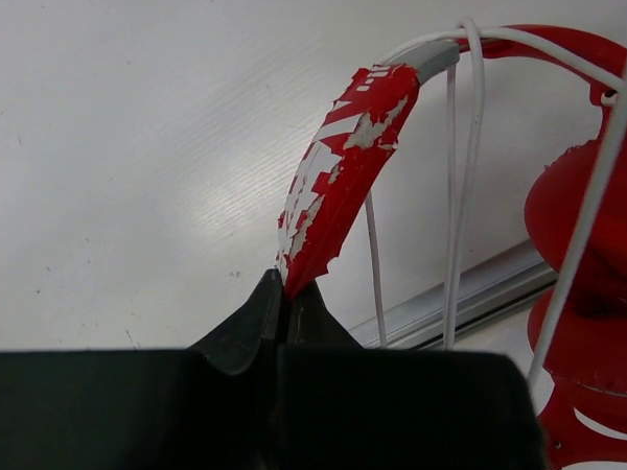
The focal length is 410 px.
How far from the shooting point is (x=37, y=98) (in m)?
0.324

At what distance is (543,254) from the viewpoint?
0.563ft

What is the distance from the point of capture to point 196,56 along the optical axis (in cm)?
29.7

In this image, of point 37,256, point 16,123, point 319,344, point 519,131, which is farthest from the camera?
point 37,256

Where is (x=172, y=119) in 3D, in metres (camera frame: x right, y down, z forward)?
(-0.107, -0.088, 0.309)

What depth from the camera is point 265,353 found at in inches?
3.00

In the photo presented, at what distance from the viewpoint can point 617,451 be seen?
158 millimetres

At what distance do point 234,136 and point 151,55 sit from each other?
0.284 feet

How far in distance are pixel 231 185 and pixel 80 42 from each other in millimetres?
159

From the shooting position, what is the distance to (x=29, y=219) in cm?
34.8

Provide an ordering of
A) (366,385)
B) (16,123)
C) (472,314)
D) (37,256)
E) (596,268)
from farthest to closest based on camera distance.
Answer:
(37,256) → (16,123) → (472,314) → (596,268) → (366,385)

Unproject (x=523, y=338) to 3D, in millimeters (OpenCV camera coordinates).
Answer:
(151, 75, 295)

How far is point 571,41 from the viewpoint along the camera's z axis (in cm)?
12.1

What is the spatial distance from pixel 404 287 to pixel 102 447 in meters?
0.291

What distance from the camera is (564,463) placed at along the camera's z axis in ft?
0.571

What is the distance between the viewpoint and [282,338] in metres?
0.090

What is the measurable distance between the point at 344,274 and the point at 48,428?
0.937ft

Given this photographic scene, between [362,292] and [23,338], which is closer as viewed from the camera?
[362,292]

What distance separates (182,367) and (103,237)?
0.344 m

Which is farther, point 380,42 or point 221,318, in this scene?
point 221,318

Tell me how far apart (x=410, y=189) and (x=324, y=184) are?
7.61 inches

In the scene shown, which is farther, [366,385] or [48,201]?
[48,201]

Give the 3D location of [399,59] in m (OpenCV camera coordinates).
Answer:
(0.025, -0.050, 0.117)
